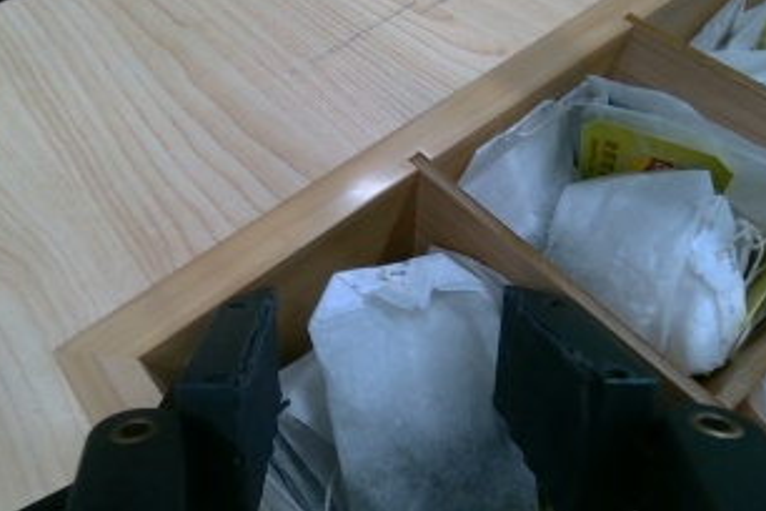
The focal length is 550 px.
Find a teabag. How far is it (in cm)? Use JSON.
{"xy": [406, 316], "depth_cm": 10.5}
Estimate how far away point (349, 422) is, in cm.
9.9
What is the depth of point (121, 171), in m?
0.219
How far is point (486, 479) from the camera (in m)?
0.099
